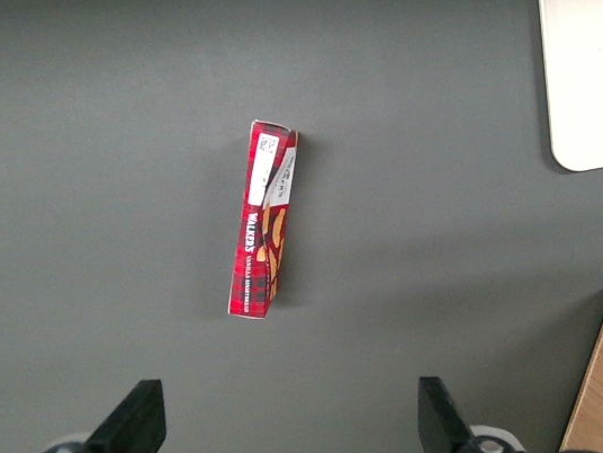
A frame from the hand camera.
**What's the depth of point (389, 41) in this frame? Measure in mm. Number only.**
518

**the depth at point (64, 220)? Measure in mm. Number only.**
586

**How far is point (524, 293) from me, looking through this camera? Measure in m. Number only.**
0.554

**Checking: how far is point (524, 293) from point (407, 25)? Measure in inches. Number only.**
14.4

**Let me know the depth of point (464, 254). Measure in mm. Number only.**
552

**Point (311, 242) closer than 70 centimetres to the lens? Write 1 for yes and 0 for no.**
1

